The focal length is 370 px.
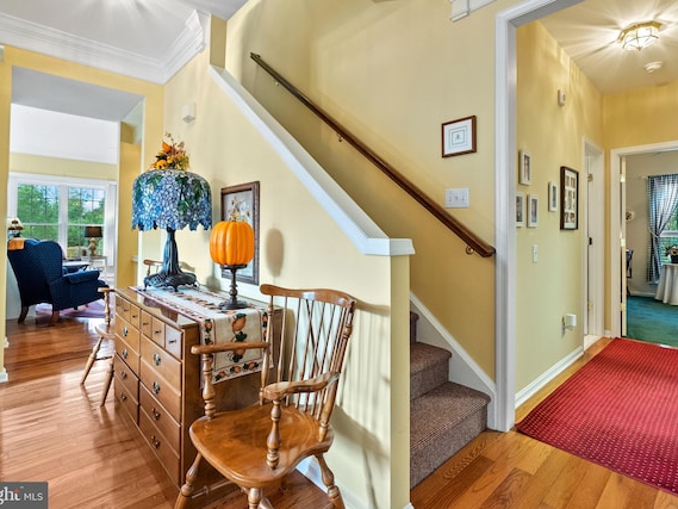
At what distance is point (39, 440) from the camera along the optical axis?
6.94ft

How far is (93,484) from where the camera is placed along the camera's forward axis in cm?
175

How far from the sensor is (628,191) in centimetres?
702

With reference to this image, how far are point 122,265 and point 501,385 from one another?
4.25 metres

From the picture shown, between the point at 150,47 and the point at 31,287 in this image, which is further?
the point at 31,287

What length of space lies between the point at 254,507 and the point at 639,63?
14.9ft

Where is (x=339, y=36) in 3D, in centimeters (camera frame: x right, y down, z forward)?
(0, -182, 312)

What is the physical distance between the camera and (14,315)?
5.17 m

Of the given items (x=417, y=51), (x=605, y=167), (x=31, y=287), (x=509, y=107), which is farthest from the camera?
(x=31, y=287)

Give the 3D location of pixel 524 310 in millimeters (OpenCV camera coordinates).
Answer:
(1297, 391, 2570)

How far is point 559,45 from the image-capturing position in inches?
121

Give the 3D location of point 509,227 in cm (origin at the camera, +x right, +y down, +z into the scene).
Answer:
(97, -16, 210)

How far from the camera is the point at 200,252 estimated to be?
282cm

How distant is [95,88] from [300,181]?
2953mm

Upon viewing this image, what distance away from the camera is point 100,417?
2.38 m

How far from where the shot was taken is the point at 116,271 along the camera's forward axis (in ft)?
14.6

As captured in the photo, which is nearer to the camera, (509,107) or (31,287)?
(509,107)

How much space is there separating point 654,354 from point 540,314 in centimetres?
175

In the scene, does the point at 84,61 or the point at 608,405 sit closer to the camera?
the point at 608,405

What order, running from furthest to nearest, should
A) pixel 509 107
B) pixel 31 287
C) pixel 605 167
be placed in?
pixel 31 287 > pixel 605 167 > pixel 509 107

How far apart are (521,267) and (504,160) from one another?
82 cm

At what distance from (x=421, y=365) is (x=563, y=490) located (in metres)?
0.83

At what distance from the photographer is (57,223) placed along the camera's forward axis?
704cm
